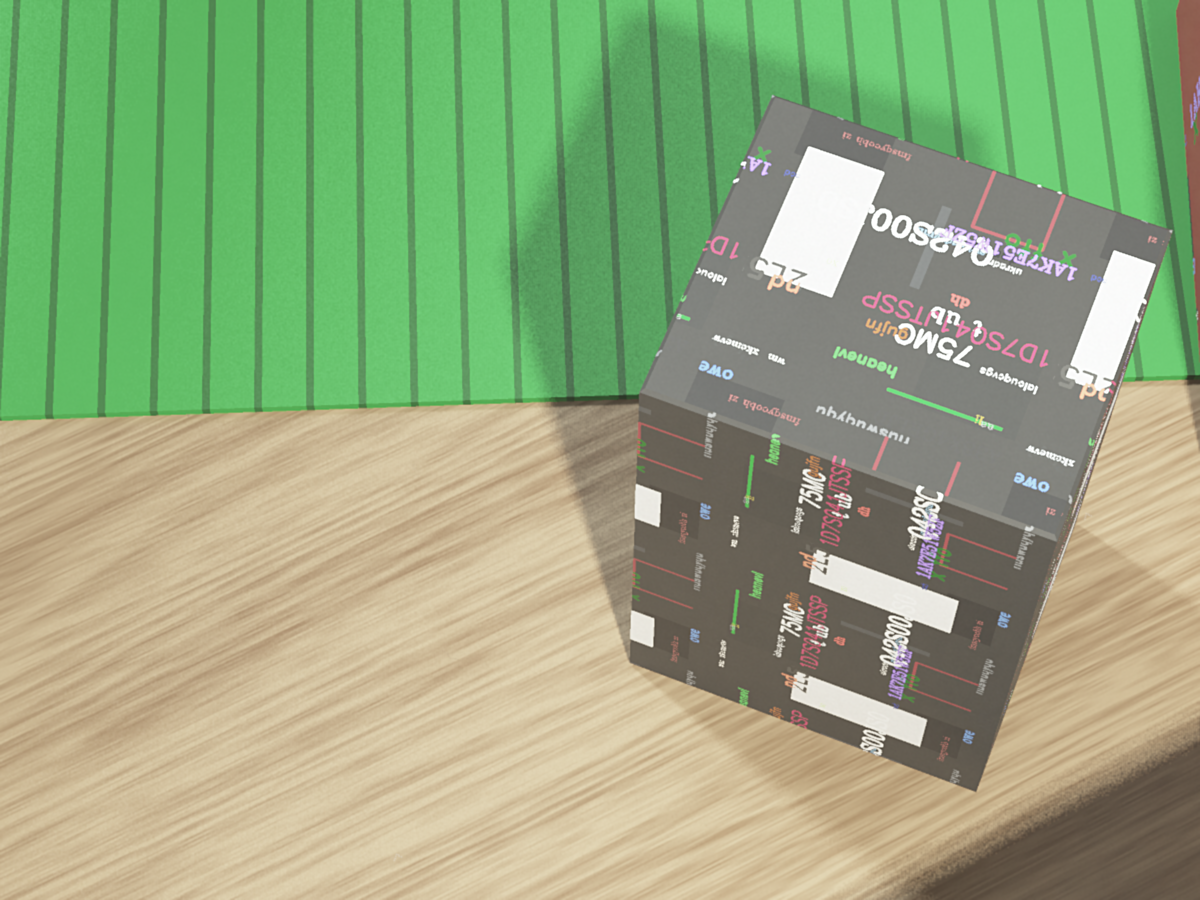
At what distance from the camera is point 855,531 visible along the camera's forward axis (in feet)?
1.903

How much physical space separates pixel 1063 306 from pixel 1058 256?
0.011 metres

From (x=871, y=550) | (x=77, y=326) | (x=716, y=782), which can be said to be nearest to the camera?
(x=871, y=550)

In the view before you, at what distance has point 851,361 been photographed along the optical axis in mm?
567

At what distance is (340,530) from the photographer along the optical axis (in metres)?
0.693

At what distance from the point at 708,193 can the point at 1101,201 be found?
9.1cm

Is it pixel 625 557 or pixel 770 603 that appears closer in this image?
pixel 770 603

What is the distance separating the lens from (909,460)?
55.9 cm

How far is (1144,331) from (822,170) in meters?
0.154

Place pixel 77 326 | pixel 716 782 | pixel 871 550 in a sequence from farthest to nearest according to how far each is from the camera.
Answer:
pixel 77 326, pixel 716 782, pixel 871 550

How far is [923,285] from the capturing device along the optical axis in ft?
1.885

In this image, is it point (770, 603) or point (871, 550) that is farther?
point (770, 603)

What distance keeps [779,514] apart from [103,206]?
21.6 cm

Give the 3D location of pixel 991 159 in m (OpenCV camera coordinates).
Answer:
(0.091, -0.068, 0.734)

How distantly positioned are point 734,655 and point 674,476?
0.074 metres

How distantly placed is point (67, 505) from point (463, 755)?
0.349ft

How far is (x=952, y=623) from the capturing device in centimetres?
59.8

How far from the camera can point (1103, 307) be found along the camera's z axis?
573 mm

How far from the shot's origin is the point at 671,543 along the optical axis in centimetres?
61.6

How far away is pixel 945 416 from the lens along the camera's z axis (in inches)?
22.15

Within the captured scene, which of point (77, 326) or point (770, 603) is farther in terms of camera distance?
point (77, 326)

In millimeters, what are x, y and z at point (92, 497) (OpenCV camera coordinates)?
(-112, 11, 696)

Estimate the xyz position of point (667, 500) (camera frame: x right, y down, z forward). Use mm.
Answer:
(13, 10, 600)
